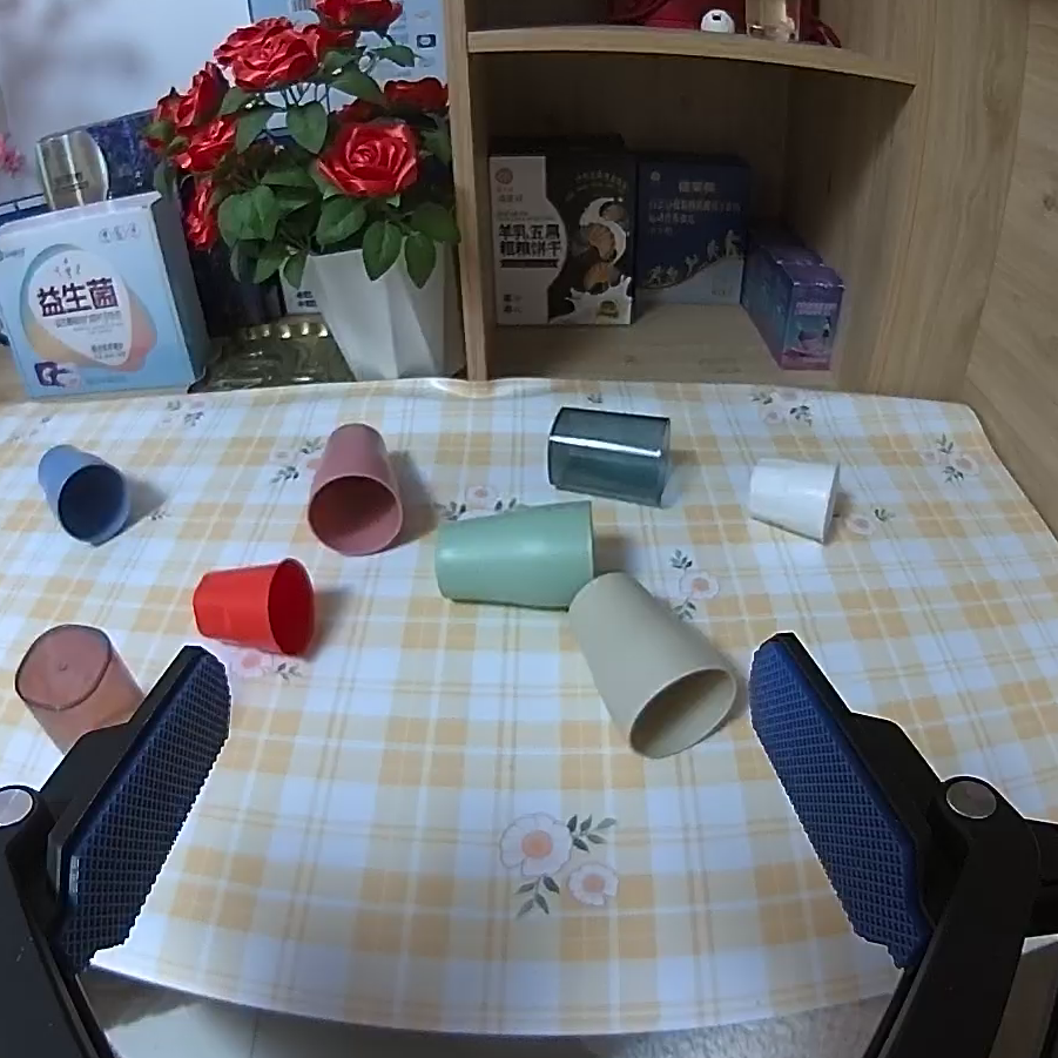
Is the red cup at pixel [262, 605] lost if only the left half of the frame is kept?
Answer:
No
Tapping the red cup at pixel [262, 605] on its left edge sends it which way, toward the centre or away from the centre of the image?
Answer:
Toward the centre
